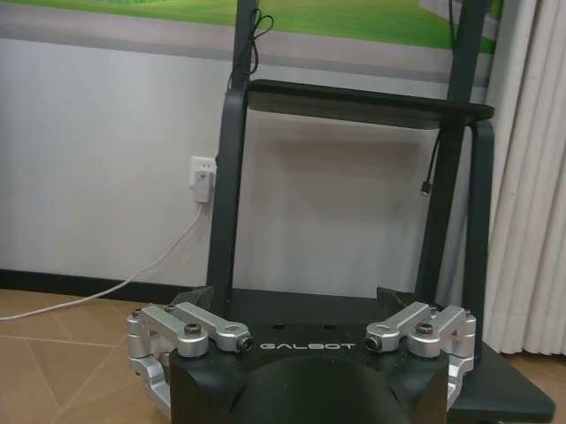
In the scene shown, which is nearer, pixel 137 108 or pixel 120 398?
pixel 120 398

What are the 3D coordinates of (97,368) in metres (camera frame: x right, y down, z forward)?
(-0.365, 0.310, 0.690)

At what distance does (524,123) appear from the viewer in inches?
31.16

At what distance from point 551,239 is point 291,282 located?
2.161 ft

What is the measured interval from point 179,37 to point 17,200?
2.057 feet

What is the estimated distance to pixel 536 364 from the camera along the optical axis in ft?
2.882

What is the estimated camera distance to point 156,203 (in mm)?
953

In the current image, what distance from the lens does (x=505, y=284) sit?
0.841m

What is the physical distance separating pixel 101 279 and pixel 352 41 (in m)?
0.943

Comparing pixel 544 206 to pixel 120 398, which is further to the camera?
pixel 544 206

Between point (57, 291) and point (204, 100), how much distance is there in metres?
0.683

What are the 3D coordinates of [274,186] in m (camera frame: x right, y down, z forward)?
(-0.013, -0.076, 0.950)

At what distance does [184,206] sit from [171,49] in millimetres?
410

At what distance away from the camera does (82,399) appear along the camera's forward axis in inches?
23.84

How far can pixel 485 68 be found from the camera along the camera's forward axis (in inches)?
35.46

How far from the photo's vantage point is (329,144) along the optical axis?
0.932 meters

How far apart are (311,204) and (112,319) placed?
1.975 ft

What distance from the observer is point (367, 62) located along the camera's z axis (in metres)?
0.900

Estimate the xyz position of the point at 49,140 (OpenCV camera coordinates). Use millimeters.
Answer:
(-618, -201, 922)

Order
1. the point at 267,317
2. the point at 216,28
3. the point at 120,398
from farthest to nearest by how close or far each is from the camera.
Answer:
1. the point at 216,28
2. the point at 267,317
3. the point at 120,398

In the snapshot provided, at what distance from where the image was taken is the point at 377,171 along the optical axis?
946 mm

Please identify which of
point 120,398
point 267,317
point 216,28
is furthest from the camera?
point 216,28
